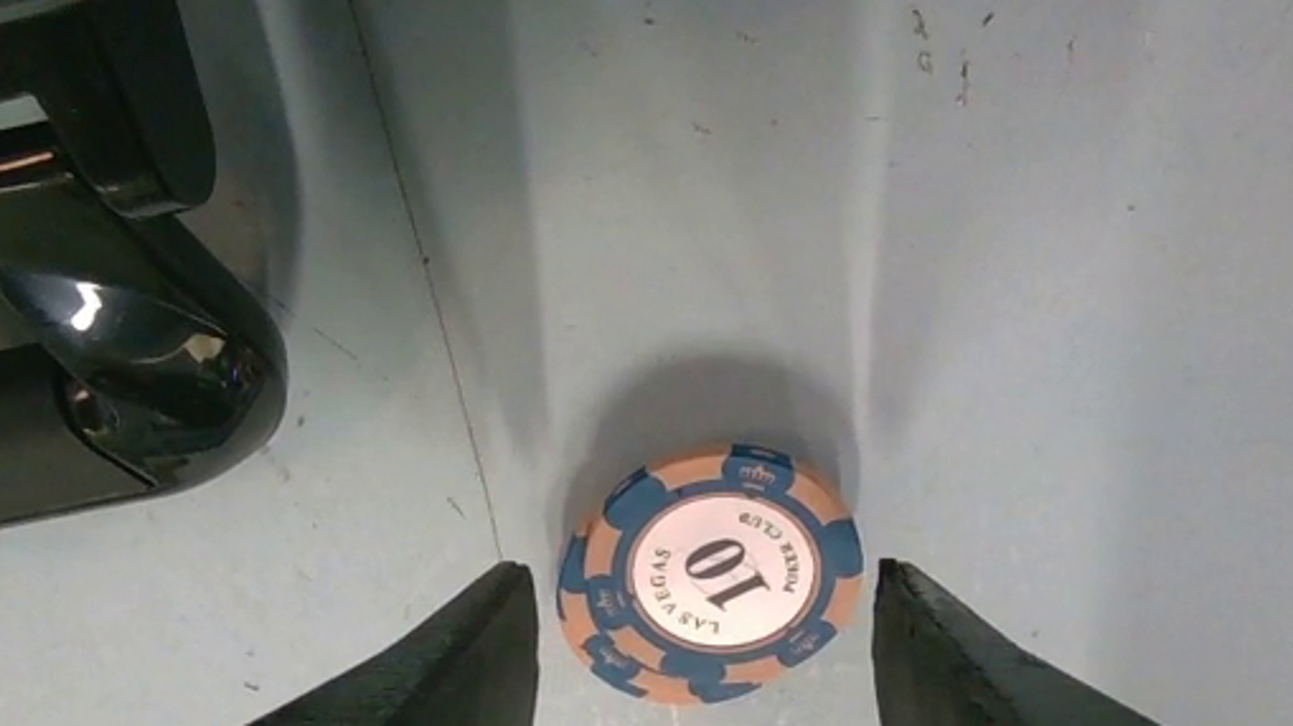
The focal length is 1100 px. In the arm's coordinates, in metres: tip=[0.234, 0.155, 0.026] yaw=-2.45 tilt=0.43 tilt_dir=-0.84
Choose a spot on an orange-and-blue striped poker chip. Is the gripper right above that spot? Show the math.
Orange-and-blue striped poker chip: pixel (710, 572)
Where the gripper would land: (705, 553)
Error right in the image ≈ 0.000 m
Error up in the image ≈ -0.003 m
Image right, in the arm's axes = (cos(yaw), sin(yaw)) = (cos(-2.45), sin(-2.45)) = (-0.770, -0.638)
Image up, in the arm's axes = (-sin(yaw), cos(yaw)) = (0.638, -0.770)
Move = error right × image right + error up × image up = 0.000 × (-0.770, -0.638) + (-0.003) × (0.638, -0.770) = (-0.002, 0.002) m
New position = tip + move = (0.234, 0.155) + (-0.002, 0.002) = (0.232, 0.157) m
Length of the move = √((-0.002)² + 0.002²) = 0.003 m
Lined up (within 0.02 m)? 0.003 < 0.02, so yes
